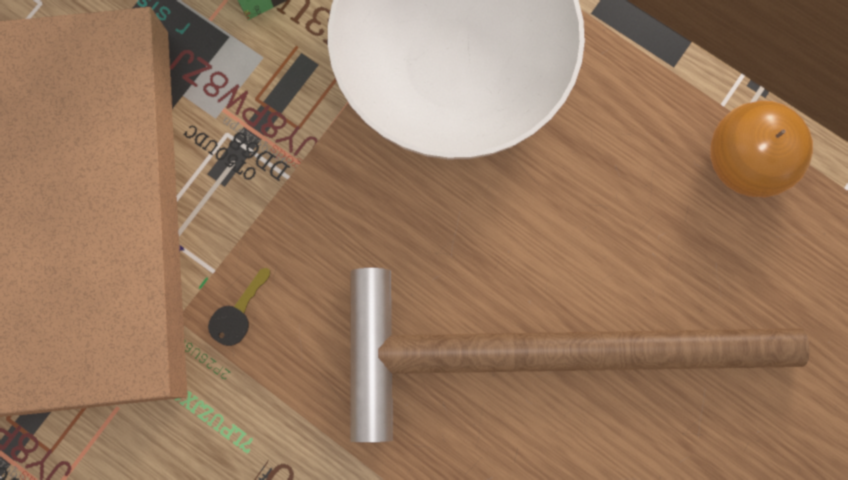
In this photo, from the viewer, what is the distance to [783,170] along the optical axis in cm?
57.6

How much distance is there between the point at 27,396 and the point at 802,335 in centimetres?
48.8

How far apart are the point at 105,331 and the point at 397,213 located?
20.3 centimetres

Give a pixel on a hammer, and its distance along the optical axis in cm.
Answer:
(528,352), 58.2 cm

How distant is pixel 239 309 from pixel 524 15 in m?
0.281

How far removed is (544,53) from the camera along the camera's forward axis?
627 millimetres

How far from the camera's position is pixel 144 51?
0.602 metres

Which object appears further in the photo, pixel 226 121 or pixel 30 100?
pixel 226 121

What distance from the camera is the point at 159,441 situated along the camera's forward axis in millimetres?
598

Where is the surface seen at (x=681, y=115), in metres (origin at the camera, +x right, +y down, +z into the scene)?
(0.180, -0.087, 0.637)

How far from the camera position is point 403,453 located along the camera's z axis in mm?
596

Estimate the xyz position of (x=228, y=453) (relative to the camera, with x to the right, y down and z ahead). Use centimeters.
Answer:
(-12.8, 13.9, 59.6)

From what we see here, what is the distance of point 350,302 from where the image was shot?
599mm

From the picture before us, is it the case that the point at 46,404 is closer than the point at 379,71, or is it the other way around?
the point at 46,404

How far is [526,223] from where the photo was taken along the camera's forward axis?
624mm

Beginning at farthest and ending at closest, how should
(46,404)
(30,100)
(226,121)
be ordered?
(226,121)
(30,100)
(46,404)

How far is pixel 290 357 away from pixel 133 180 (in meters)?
0.153

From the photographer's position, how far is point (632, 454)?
595 millimetres
